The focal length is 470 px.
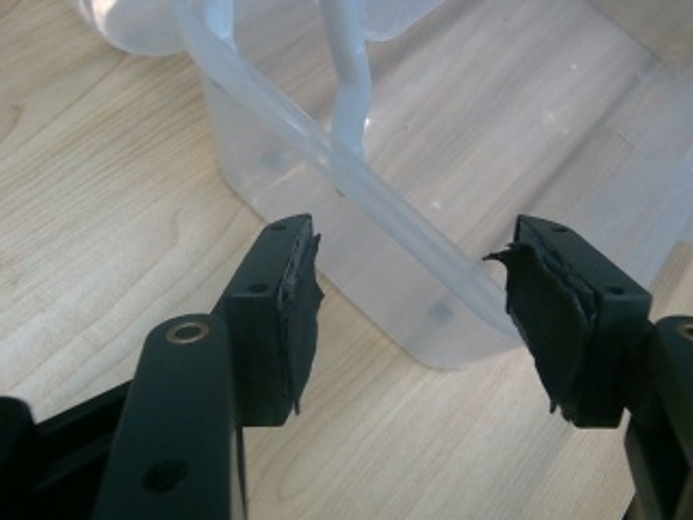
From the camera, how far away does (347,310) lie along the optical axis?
233 millimetres

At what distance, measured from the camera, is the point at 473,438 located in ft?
0.718

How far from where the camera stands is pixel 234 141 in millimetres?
209

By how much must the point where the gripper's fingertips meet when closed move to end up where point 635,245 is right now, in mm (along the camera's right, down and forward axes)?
(98, -1, 64)

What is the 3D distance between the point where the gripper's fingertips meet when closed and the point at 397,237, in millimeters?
36

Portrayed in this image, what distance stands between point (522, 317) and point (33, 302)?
0.688 ft

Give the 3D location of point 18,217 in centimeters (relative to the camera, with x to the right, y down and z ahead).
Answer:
(-15.2, -2.0, 22.8)

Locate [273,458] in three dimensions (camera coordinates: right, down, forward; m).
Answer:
(-0.031, 0.085, 0.204)

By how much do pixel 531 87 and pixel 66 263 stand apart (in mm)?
290

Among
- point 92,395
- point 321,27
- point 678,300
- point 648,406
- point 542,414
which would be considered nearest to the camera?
point 648,406

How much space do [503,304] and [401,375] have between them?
4.08 inches

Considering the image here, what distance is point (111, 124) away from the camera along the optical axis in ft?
0.826

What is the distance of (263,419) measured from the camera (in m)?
0.086

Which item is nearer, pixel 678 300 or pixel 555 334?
pixel 555 334

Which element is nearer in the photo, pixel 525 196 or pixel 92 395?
pixel 92 395

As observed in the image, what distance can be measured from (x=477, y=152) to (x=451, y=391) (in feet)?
0.466

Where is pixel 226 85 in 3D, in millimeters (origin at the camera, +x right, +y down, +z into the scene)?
(-40, -58, 159)

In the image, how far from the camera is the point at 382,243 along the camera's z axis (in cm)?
20.1

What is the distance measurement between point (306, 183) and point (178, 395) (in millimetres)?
142

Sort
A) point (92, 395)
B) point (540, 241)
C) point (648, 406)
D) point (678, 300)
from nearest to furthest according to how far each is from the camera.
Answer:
point (648, 406), point (540, 241), point (92, 395), point (678, 300)

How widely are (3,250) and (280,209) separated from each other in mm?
125

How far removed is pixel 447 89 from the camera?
0.962 ft

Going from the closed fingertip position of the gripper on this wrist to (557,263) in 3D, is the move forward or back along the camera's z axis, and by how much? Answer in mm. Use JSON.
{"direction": "back", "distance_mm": 19}

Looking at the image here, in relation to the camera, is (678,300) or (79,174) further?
(678,300)

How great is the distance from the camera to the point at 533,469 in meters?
0.218

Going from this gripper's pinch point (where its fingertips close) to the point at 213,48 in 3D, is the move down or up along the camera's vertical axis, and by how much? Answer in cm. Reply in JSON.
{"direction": "up", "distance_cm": 6.4}

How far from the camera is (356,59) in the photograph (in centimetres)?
13.2
